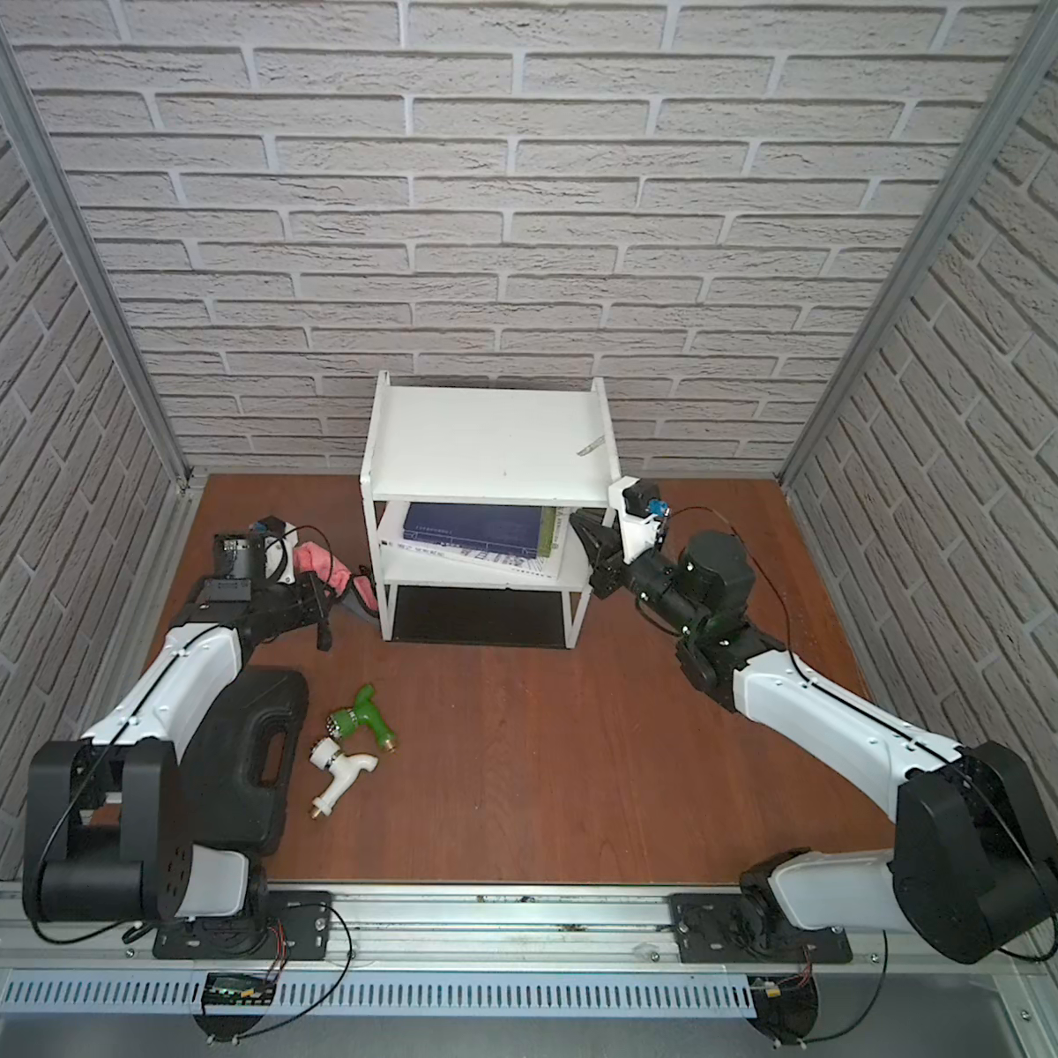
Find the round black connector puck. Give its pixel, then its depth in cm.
(786, 1009), 71.2 cm
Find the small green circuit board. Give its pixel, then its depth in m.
(219, 987), 0.734 m
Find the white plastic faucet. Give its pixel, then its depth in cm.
(342, 768), 86.0 cm
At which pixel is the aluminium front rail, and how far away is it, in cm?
(420, 931), 77.0 cm
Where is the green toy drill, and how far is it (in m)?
(342, 723), 0.883 m
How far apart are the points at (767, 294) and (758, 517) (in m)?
0.403
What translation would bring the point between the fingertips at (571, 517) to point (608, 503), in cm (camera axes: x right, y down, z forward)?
2.2, -1.1, -10.1
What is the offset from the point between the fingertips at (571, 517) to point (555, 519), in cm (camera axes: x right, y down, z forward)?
-0.3, 0.1, 10.4
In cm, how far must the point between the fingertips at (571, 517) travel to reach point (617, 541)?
10.5
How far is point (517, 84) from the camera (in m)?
0.767
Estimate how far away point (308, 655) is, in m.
0.981
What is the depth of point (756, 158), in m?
0.832
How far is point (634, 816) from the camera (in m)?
0.842
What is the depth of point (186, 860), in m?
0.471
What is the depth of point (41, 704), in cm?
85.8
